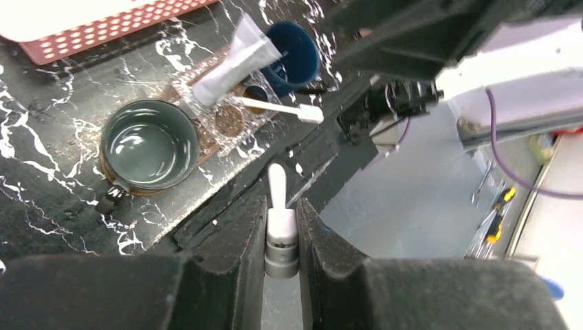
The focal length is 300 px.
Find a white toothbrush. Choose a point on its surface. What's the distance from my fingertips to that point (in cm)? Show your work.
Where the fingertips would meet: pixel (281, 203), depth ≈ 14.9 cm
White toothbrush: pixel (309, 113), depth ≈ 34.8 cm
Ahead = object depth - fingertip depth = 34.8 - 14.9 = 19.9 cm
Right of the fingertips ≈ 2.9 cm
Down from the fingertips ≈ -8.2 cm
Total distance = √(ahead² + right² + down²) = √(19.9² + 2.9² + (-8.2)²) = 21.7 cm
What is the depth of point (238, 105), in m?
0.35
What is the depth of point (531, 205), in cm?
261.5
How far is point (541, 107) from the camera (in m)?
0.66
